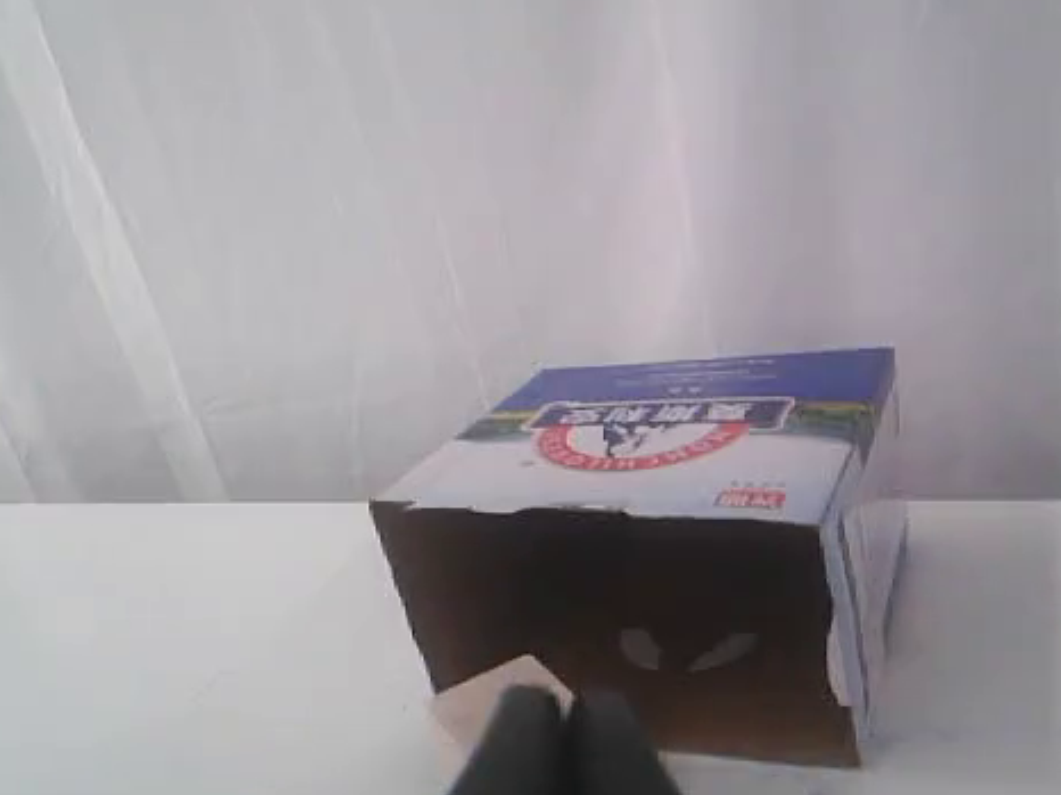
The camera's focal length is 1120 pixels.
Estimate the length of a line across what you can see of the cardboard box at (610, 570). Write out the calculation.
Actual size ≈ 28.5 cm
Edge pixels: (396, 582), (901, 554)
Size in pixels = √((901 − 396)² + (582 − 554)²) = 506 px
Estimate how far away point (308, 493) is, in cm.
111.2
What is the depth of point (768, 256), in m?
0.800
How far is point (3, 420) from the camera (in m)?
1.247
